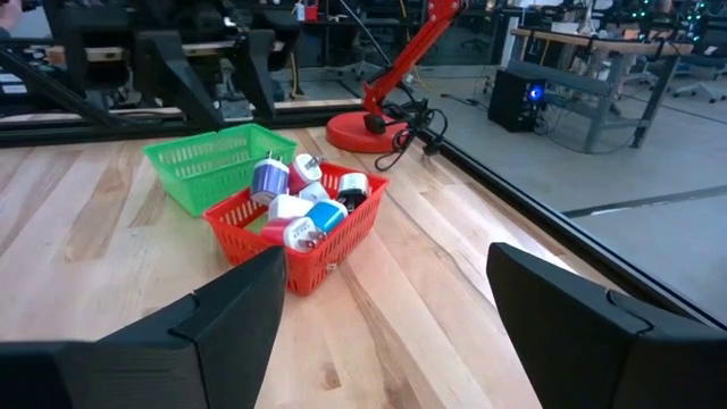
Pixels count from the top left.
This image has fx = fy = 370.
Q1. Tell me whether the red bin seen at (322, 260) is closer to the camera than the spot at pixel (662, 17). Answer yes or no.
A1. Yes.

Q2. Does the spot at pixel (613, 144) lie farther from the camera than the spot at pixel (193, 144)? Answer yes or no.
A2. Yes.

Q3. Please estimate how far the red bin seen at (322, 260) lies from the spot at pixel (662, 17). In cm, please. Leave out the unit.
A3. 386

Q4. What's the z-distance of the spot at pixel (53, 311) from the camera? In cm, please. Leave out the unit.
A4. 29

